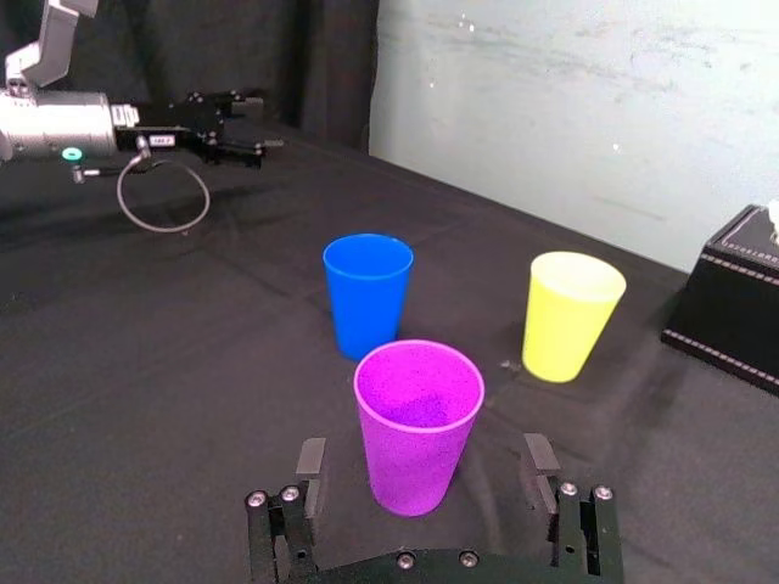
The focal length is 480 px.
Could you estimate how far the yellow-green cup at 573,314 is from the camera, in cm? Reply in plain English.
The range from the camera to the yellow-green cup at 573,314 is 31.5 centimetres.

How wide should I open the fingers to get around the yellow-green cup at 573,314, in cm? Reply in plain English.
The real width of the yellow-green cup at 573,314 is roughly 5.5 centimetres.

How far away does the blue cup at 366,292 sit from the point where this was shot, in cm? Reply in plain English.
The blue cup at 366,292 lies at roughly 32.1 centimetres from the camera.

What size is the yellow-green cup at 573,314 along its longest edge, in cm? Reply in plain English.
Lengthwise, the yellow-green cup at 573,314 comes in at around 9.7 centimetres.

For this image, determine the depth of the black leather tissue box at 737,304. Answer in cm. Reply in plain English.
The black leather tissue box at 737,304 lies at roughly 35.6 centimetres from the camera.

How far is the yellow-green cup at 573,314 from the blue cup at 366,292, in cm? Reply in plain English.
The estimated distance from the blue cup at 366,292 to the yellow-green cup at 573,314 is 13.7 centimetres.

